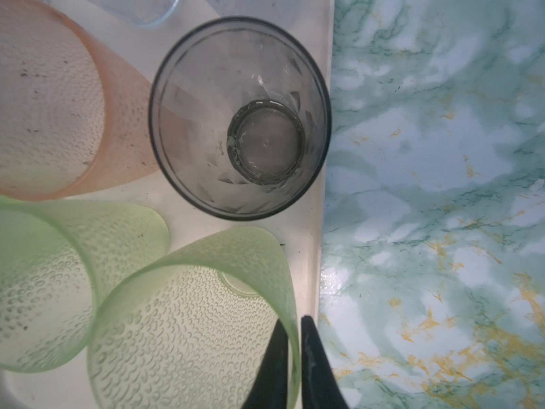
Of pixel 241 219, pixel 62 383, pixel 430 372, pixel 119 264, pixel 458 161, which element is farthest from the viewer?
pixel 62 383

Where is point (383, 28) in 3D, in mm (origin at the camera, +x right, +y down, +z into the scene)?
(77, -115, 150)

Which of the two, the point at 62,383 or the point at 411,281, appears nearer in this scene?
the point at 411,281

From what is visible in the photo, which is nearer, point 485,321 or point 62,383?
point 485,321

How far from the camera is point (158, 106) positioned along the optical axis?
3.74 inches

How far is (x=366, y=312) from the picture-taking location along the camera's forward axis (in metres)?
0.179

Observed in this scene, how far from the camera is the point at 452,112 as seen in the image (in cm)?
15.2

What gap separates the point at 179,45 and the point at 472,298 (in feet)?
0.797

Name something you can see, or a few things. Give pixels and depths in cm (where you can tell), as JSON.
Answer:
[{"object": "tray", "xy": [309, 230], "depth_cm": 17.2}, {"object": "pale green tumbler", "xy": [188, 319]}, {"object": "smoky grey tumbler", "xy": [242, 117], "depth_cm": 16.2}]

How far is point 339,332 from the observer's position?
0.603 ft

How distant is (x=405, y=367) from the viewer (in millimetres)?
182

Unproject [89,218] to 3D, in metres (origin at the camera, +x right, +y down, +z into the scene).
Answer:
(-0.086, 0.006, 0.118)

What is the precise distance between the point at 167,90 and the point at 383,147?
5.50 inches

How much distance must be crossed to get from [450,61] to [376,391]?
0.808ft

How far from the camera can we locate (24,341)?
0.413ft

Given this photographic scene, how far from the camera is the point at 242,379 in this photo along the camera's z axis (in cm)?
11.8

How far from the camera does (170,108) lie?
0.102 metres

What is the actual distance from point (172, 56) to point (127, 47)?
0.370 ft
